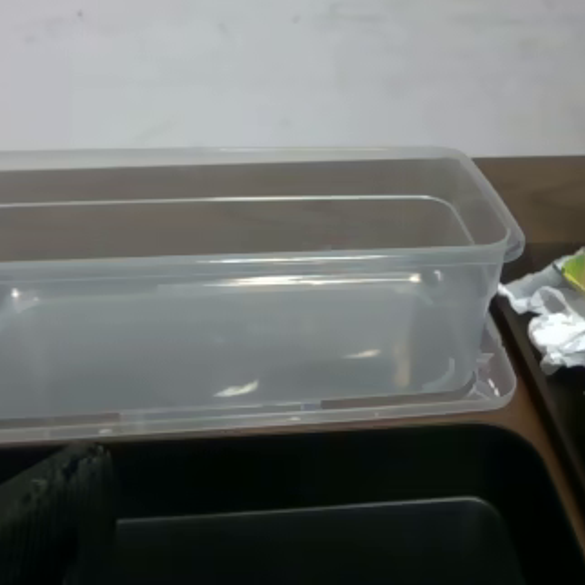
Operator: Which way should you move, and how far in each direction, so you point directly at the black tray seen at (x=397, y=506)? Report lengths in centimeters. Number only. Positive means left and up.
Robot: (-1.6, -14.7)
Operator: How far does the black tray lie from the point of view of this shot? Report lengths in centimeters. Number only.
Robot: 27.0
